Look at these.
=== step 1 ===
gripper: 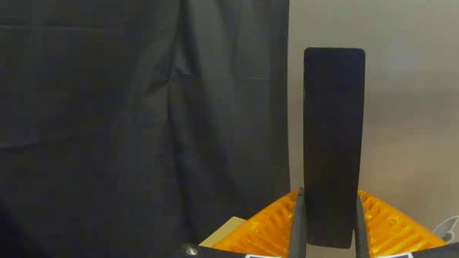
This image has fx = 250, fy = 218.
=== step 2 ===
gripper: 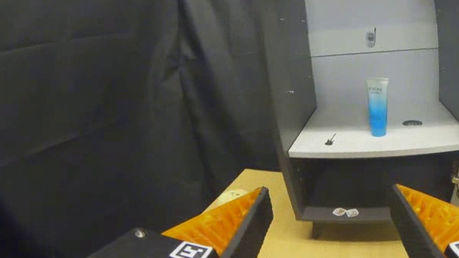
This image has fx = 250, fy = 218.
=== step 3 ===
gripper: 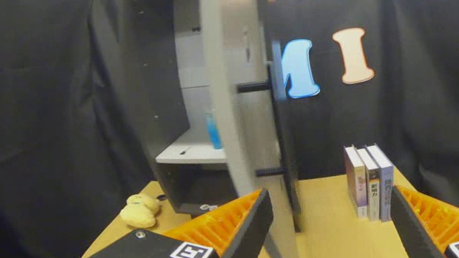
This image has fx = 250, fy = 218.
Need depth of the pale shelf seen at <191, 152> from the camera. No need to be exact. Roughly 28 inches.
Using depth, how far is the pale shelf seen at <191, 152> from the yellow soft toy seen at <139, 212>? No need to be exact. Best guess: 16 inches.
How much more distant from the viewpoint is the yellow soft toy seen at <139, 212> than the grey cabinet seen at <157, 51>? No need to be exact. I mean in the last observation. About 5 inches further away.
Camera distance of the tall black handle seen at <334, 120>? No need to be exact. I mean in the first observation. About 4 inches.
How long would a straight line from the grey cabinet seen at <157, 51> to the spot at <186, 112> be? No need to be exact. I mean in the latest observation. I get 11 inches.
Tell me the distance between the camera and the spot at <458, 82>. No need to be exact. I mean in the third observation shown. 26 inches, roughly.
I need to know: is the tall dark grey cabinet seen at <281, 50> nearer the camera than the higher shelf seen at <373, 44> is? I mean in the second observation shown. yes
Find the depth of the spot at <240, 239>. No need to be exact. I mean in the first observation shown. The camera is 4 inches from the spot at <240, 239>.
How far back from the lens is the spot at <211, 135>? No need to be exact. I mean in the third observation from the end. Estimated at 46 inches.
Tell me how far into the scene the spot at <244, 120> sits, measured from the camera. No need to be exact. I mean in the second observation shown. It's roughly 44 inches from the lens.
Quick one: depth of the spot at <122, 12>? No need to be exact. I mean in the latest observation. Depth: 21 inches.
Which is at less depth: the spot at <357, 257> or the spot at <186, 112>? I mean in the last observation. Going with the spot at <357, 257>.
